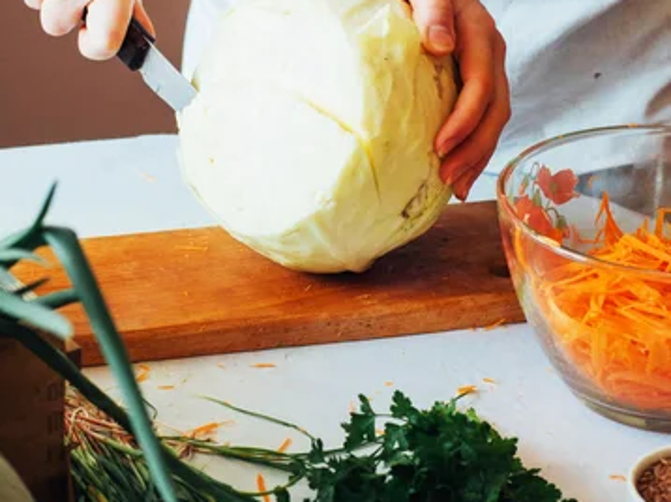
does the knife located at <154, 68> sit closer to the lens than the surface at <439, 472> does Nope
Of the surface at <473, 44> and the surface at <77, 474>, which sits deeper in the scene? surface at <473, 44>
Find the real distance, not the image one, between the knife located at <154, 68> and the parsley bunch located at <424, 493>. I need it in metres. 0.46
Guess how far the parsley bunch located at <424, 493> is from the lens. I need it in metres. 1.05
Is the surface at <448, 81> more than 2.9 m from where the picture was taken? Nope
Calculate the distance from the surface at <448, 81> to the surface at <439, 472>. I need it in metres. 0.41
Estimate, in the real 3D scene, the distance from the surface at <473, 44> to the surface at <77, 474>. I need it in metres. 0.48
